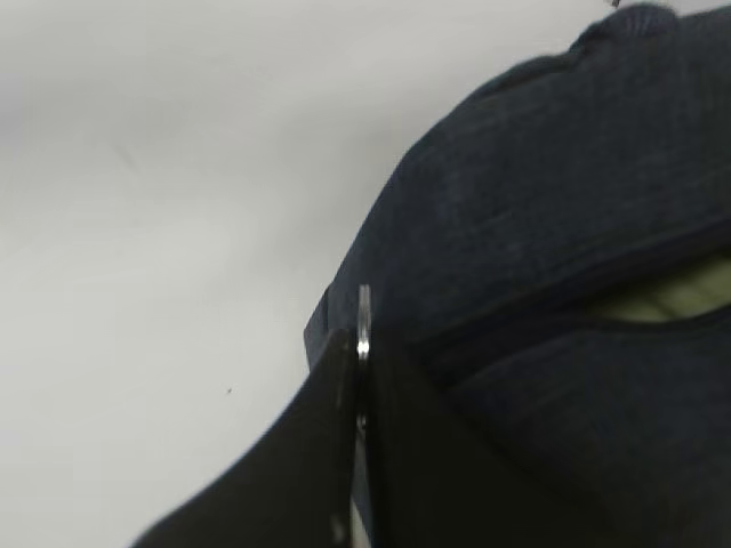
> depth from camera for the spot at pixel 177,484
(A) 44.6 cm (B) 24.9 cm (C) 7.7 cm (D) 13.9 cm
B
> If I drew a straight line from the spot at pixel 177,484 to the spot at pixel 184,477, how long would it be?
0.4 cm.
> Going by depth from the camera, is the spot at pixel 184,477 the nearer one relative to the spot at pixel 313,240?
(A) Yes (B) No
A
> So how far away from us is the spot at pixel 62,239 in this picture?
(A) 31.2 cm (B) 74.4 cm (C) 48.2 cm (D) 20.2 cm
A
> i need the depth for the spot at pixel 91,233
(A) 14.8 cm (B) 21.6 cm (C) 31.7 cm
C
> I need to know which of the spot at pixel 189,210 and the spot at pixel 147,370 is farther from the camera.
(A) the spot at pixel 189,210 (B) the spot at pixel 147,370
A
